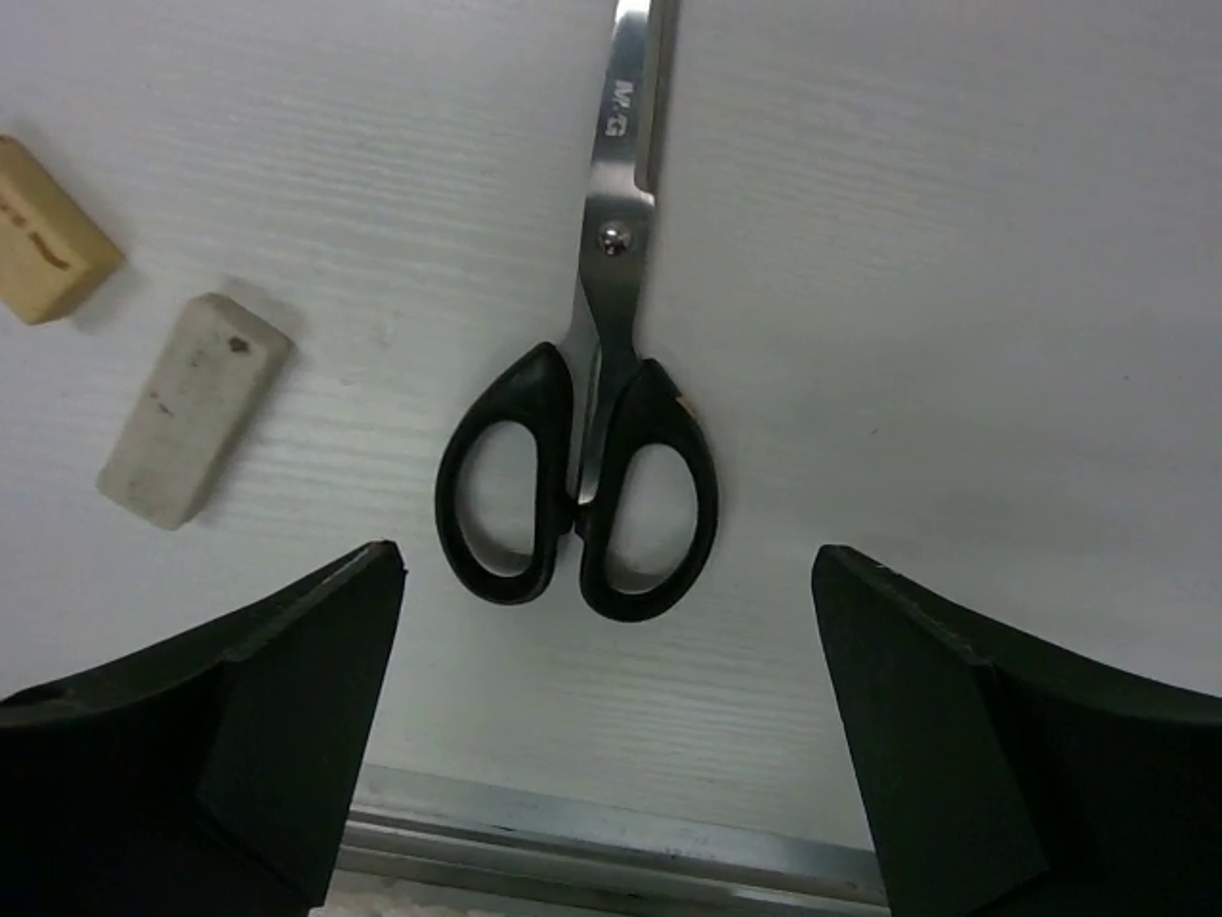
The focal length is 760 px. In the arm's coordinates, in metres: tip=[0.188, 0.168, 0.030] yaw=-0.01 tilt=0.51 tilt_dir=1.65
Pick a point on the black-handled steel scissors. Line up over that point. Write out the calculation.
Black-handled steel scissors: at (634, 405)
Going straight down, the gripper lands at: (610, 517)
Offset right in the picture ~ 0.005 m
Offset up in the picture ~ 0.026 m
Picture right, in the arm's axes = (cos(yaw), sin(yaw)) = (cos(-0.01), sin(-0.01)) = (1.000, -0.010)
Picture up, in the arm's axes = (-sin(yaw), cos(yaw)) = (0.010, 1.000)
Move = offset right * picture right + offset up * picture up = 0.005 * (1.000, -0.010) + 0.026 * (0.010, 1.000) = (0.005, 0.026) m
Goal = tip + move = (0.188, 0.168) + (0.005, 0.026) = (0.193, 0.194) m
Length of the move = sqrt(0.005**2 + 0.026**2) = 0.026 m
Lined up already (within 0.02 m)? 0.026 >= 0.02, so no
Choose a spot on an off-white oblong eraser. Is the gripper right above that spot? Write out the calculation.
Off-white oblong eraser: at (222, 358)
Going straight down, the gripper lands at: (610, 517)
Offset right in the picture ~ -0.080 m
Offset up in the picture ~ 0.037 m
Picture right, in the arm's axes = (cos(yaw), sin(yaw)) = (cos(-0.01), sin(-0.01)) = (1.000, -0.010)
Picture up, in the arm's axes = (-sin(yaw), cos(yaw)) = (0.010, 1.000)
Move = offset right * picture right + offset up * picture up = -0.080 * (1.000, -0.010) + 0.037 * (0.010, 1.000) = (-0.080, 0.038) m
Goal = tip + move = (0.188, 0.168) + (-0.080, 0.038) = (0.108, 0.206) m
Length of the move = sqrt((-0.080)**2 + 0.038**2) = 0.089 m
Lined up (within 0.02 m)? 0.089 >= 0.02, so no
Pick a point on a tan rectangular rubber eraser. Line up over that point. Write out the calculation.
Tan rectangular rubber eraser: at (58, 256)
Going straight down, the gripper lands at: (610, 517)
Offset right in the picture ~ -0.111 m
Offset up in the picture ~ 0.058 m
Picture right, in the arm's axes = (cos(yaw), sin(yaw)) = (cos(-0.01), sin(-0.01)) = (1.000, -0.010)
Picture up, in the arm's axes = (-sin(yaw), cos(yaw)) = (0.010, 1.000)
Move = offset right * picture right + offset up * picture up = -0.111 * (1.000, -0.010) + 0.058 * (0.010, 1.000) = (-0.110, 0.059) m
Goal = tip + move = (0.188, 0.168) + (-0.110, 0.059) = (0.078, 0.227) m
Length of the move = sqrt((-0.110)**2 + 0.059**2) = 0.125 m
Lined up already (within 0.02 m)? 0.125 >= 0.02, so no
